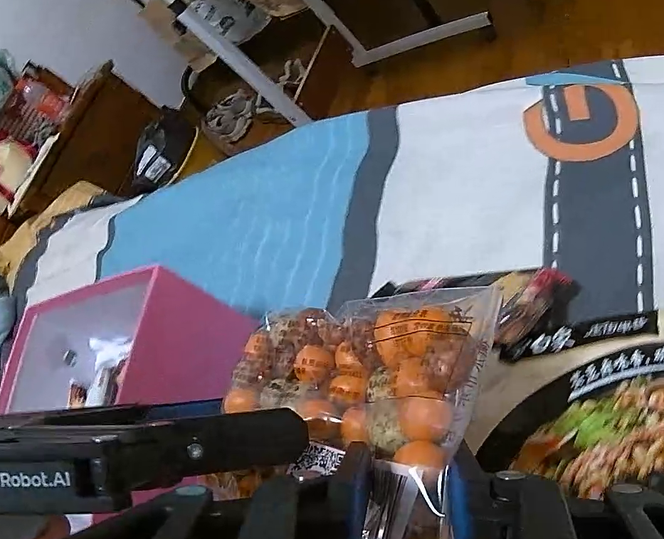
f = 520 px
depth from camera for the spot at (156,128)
124 cm

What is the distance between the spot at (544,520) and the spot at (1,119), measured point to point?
163 cm

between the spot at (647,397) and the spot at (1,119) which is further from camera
the spot at (1,119)

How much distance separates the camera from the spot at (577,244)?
26 cm

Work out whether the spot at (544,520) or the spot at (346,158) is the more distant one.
the spot at (346,158)

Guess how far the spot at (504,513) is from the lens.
9 cm

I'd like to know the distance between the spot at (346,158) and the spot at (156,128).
97 cm

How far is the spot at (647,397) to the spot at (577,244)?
12 cm

